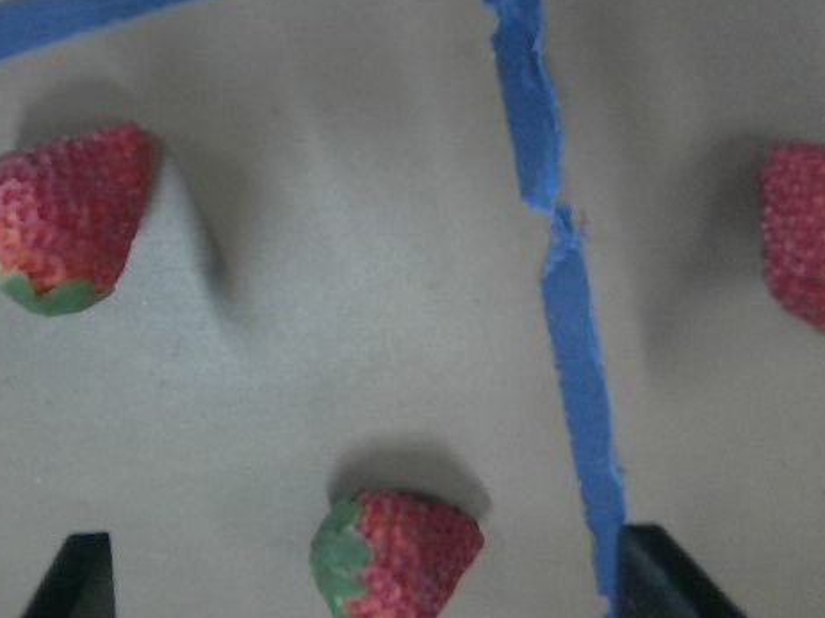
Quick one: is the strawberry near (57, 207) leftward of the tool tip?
Yes

